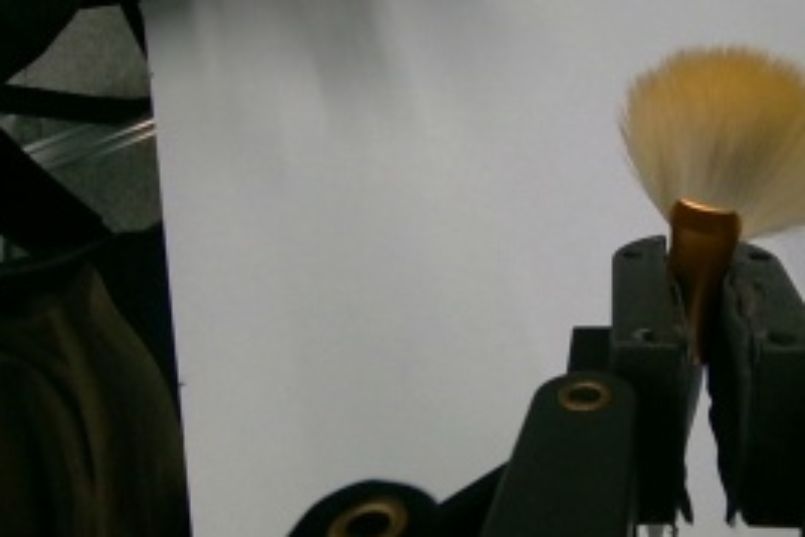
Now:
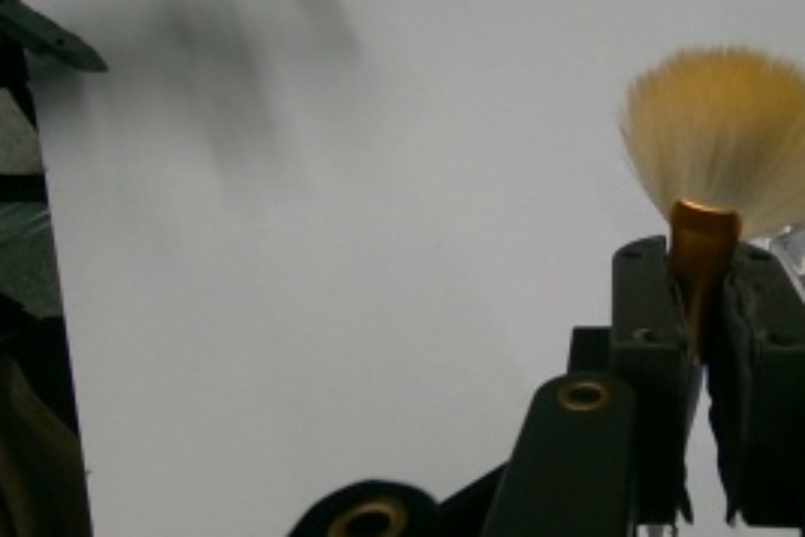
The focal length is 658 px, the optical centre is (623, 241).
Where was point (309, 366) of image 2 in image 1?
[409, 305]
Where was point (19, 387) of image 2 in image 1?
[101, 298]
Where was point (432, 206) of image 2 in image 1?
[549, 153]
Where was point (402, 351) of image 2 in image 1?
[509, 300]
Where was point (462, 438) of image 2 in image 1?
hidden
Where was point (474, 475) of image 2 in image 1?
hidden
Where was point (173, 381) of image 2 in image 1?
[267, 305]
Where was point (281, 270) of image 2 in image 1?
[386, 203]
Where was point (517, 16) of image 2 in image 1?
out of view
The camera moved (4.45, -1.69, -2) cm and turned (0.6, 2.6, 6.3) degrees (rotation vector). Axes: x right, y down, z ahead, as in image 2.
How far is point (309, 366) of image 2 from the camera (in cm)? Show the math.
Same point in image 1: (409, 305)
Lens distortion: small
Without the rotation = (409, 305) rotated by (-0.6, -2.6, -6.3) degrees = (384, 338)
Disparity in x = 384 - 309 = 75 px
Pixels from centre = 384 - 623 = -239 px
Depth = (focal length * move right - pixels from centre * move ahead) / disparity = (658 * 4.45 - (-239) * (-2)) / 75 = (2928.1 - 478) / 75 = 2450.1 / 75 = 32.7 cm
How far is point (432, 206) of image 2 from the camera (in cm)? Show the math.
Same point in image 1: (549, 153)
Lens distortion: small
Without the rotation = (549, 153) rotated by (-0.6, -2.6, -6.3) degrees = (510, 170)
Disparity in x = 510 - 432 = 78 px
Pixels from centre = 510 - 623 = -113 px
Depth = (focal length * move right - pixels from centre * move ahead) / disparity = (658 * 4.45 - (-113) * (-2)) / 78 = (2928.1 - 226) / 78 = 2702.1 / 78 = 34.6 cm
